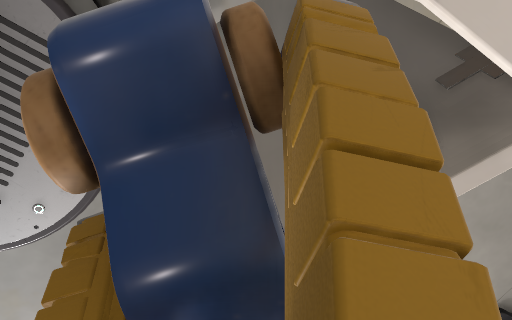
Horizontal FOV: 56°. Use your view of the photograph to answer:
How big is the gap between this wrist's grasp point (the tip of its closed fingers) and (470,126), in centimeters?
24.1

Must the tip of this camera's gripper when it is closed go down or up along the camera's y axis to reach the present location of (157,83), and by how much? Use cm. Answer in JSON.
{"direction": "up", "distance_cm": 2.7}

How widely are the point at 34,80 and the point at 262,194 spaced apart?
0.06 metres

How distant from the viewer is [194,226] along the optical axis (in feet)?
0.34

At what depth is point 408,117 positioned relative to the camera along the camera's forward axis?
0.224ft

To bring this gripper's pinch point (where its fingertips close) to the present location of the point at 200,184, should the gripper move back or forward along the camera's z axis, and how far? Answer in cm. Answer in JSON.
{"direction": "back", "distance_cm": 3.4}

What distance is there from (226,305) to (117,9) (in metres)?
0.07

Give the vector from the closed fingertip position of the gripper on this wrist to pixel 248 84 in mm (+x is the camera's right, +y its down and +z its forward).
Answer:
(-6, -28, -30)

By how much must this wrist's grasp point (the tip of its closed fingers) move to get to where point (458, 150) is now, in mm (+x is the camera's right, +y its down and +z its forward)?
(130, -17, 180)

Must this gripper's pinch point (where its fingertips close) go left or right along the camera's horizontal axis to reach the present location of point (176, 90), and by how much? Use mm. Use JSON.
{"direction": "left", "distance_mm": 21}

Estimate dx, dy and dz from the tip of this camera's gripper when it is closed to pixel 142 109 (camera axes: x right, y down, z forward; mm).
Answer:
(-29, -22, -32)

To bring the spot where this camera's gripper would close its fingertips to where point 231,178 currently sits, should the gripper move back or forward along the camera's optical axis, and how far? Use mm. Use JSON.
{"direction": "back", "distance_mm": 35}

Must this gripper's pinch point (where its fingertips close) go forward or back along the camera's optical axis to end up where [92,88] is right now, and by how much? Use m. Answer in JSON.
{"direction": "back", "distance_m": 0.035}

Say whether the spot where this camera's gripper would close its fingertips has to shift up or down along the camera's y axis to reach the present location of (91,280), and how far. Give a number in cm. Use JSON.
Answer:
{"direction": "down", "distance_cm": 1.9}

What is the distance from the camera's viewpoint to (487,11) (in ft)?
0.76

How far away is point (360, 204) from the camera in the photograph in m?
0.05

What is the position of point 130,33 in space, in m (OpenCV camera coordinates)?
(-0.027, -0.027, 0.104)

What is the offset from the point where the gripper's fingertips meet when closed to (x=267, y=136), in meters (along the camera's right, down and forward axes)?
(0.007, -0.034, 0.335)

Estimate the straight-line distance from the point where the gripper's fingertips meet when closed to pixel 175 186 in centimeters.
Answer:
4.0

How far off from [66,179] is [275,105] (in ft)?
0.17
